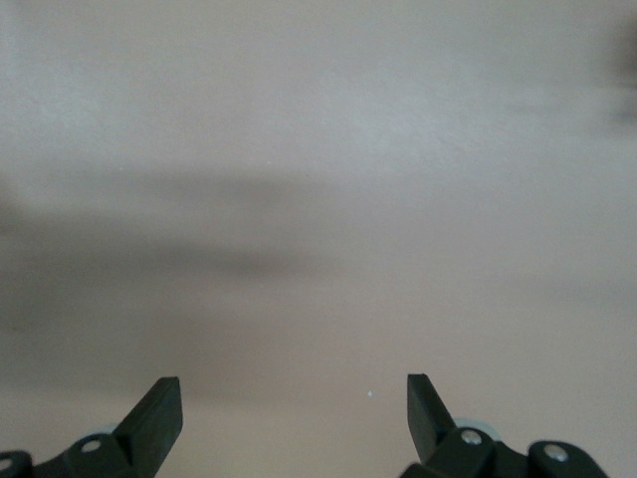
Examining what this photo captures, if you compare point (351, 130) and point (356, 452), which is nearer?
point (351, 130)

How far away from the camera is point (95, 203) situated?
0.481 m

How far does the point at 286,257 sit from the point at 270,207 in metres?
0.067

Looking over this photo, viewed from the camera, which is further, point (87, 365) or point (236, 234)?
point (87, 365)

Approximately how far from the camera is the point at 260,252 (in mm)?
492

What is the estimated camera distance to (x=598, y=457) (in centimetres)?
55.2

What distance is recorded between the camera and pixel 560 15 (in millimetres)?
419

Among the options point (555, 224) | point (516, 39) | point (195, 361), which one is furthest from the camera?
point (195, 361)

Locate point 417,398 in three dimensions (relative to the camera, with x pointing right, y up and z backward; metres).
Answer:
(0.033, -0.054, -0.132)

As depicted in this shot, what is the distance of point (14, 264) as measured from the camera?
0.501 meters

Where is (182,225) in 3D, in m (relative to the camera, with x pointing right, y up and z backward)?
(-0.175, 0.019, -0.486)

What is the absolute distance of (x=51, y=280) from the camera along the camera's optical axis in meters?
0.506

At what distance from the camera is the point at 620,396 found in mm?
528

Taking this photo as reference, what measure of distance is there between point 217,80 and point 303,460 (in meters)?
0.533

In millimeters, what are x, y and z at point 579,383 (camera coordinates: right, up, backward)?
(356, -197, -525)

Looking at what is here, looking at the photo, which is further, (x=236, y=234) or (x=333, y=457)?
(x=333, y=457)

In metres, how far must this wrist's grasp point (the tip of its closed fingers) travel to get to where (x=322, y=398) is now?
0.410

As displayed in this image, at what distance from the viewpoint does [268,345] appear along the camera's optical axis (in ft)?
1.714

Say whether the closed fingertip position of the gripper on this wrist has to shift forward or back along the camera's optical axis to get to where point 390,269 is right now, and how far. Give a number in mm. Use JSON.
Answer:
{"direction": "forward", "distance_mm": 329}

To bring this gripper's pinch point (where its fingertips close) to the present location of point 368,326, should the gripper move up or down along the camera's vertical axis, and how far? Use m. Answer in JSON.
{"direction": "down", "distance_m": 0.054}

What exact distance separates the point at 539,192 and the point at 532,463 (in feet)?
1.453

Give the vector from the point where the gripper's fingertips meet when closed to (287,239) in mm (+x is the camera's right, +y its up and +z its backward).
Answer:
(-32, 61, -324)

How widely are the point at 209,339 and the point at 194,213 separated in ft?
0.566

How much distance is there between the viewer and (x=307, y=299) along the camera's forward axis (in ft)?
1.659

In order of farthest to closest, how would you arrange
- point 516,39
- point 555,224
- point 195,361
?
point 195,361
point 555,224
point 516,39

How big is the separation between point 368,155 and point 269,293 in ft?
0.707

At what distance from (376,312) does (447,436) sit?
403 mm
